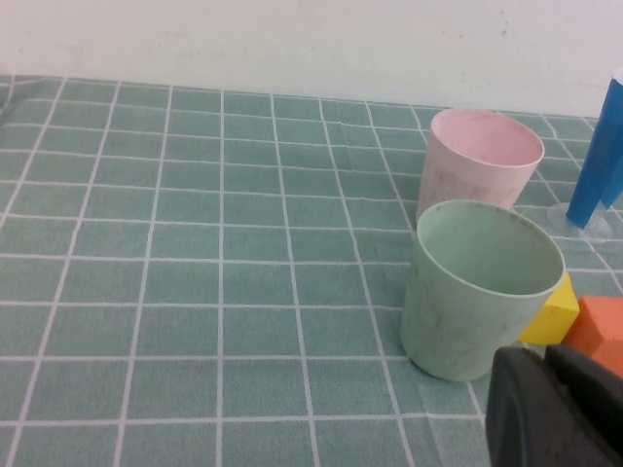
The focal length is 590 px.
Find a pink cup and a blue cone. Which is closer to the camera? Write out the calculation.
Pink cup: pixel (477, 164), depth ≈ 40.1 cm
Blue cone: pixel (600, 161), depth ≈ 45.9 cm
Compare the depths: 40.1 < 45.9
Closer to the camera: pink cup
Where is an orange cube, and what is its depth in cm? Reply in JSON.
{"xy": [598, 329], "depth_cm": 35.8}
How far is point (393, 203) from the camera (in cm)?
50.0
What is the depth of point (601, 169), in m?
0.461
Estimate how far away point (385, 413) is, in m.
0.335
